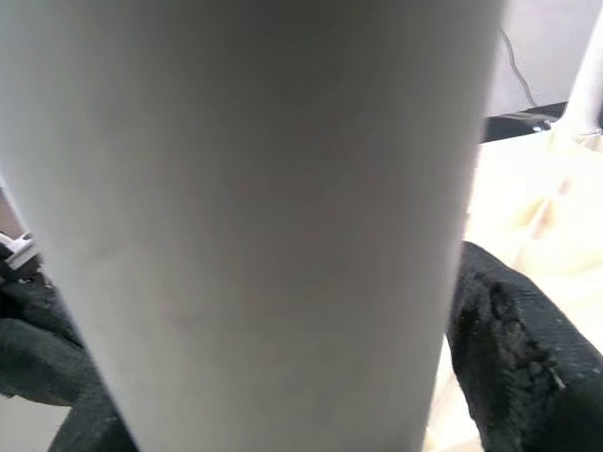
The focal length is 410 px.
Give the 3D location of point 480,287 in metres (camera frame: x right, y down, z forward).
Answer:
(0.031, 0.011, 0.070)

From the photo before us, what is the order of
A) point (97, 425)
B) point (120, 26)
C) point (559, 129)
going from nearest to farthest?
point (120, 26) < point (97, 425) < point (559, 129)

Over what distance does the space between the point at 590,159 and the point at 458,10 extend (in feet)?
1.76

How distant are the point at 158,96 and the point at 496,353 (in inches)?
2.36

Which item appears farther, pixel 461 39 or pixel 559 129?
pixel 559 129

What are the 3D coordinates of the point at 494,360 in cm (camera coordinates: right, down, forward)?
(3.0, 2.1, 6.4)

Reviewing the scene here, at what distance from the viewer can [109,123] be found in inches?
1.57

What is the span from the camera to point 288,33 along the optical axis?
0.04m

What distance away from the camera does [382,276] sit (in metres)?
0.05

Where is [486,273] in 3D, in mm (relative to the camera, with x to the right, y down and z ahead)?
(33, 8, 72)

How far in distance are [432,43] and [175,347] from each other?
4.6cm

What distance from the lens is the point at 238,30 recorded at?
0.04 meters

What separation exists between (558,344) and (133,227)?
0.195ft

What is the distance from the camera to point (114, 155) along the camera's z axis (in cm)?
4.1

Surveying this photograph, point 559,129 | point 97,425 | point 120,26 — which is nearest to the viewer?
point 120,26

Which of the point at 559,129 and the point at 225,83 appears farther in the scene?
the point at 559,129

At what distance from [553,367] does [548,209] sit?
38.2cm

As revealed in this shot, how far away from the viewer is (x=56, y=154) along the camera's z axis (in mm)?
42

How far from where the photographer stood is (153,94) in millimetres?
39

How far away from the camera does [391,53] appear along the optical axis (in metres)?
0.04

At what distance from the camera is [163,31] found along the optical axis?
1.44 inches

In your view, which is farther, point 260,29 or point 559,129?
point 559,129

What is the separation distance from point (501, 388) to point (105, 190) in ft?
0.20
